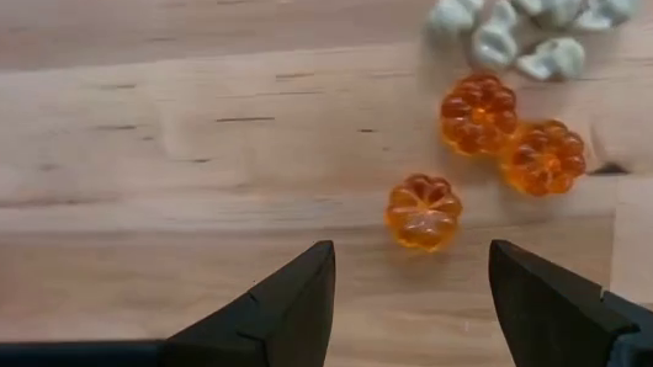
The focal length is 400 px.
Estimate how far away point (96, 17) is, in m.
0.125
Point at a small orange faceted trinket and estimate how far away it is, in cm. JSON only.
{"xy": [424, 207], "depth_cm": 12.1}
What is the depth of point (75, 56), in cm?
12.8
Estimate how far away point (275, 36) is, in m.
0.121
